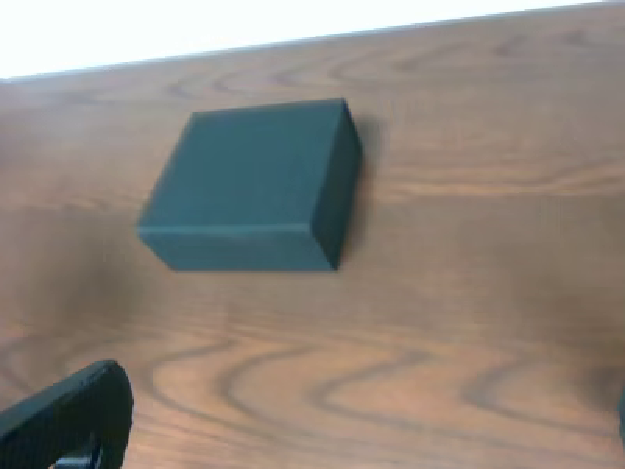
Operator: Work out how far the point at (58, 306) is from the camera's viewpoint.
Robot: 64.6cm
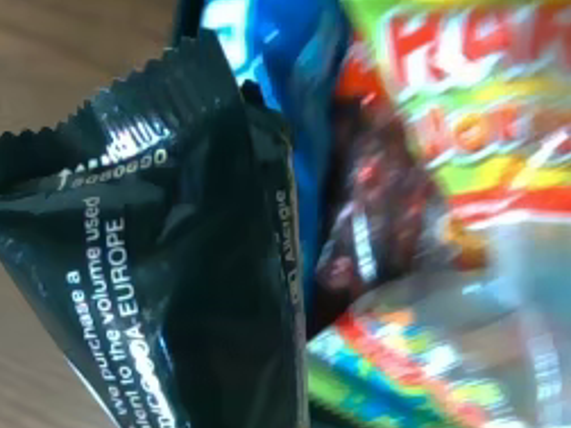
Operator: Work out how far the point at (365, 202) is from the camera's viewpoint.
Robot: 23.7cm
